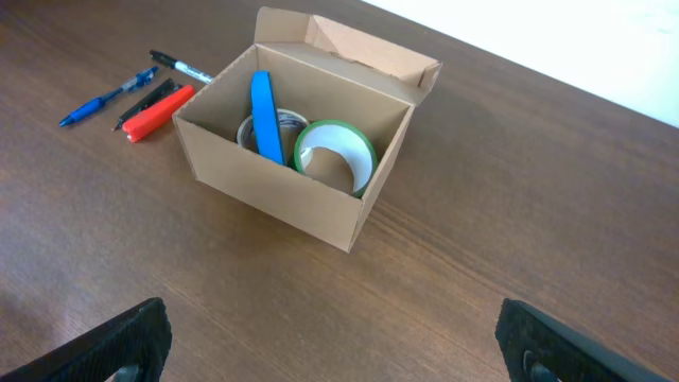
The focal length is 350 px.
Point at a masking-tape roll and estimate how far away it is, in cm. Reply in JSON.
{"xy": [331, 134], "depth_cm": 37.7}
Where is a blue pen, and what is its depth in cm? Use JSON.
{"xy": [142, 79], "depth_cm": 47.0}
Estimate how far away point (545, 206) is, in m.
0.422
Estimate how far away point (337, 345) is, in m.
0.311
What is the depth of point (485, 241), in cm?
38.6
